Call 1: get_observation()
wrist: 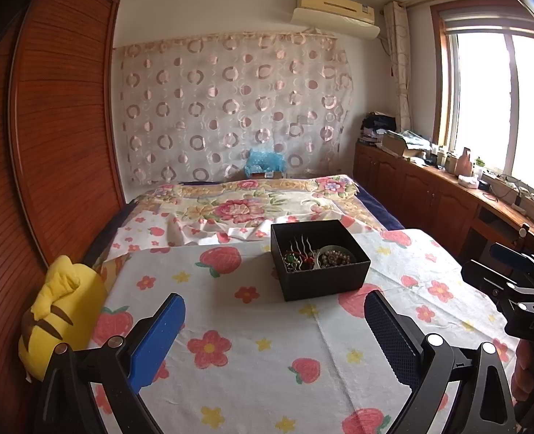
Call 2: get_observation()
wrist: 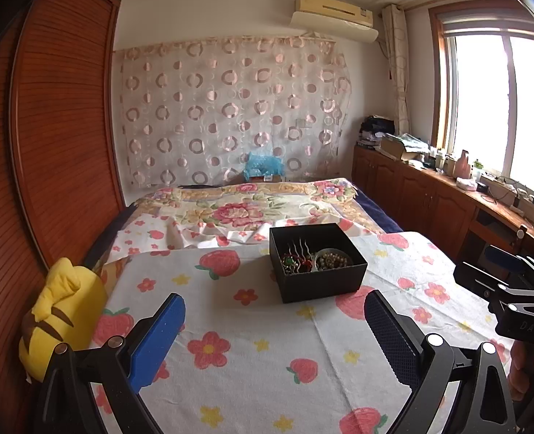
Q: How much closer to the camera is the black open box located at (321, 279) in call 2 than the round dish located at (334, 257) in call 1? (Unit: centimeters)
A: 4.6 centimetres
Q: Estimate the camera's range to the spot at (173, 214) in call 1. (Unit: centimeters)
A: 109.7 centimetres
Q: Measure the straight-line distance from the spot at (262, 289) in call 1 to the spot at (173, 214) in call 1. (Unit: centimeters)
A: 91.8 centimetres
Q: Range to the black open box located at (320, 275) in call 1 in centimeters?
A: 28.6 centimetres
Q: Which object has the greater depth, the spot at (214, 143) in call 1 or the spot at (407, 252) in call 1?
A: The spot at (214, 143) in call 1
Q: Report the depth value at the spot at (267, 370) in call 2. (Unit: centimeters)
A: 21.3 centimetres
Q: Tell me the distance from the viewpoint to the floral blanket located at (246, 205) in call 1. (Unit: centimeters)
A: 124.5 centimetres
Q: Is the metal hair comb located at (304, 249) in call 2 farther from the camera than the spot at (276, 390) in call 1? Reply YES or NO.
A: YES
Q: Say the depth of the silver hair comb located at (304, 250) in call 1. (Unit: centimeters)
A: 37.9 centimetres
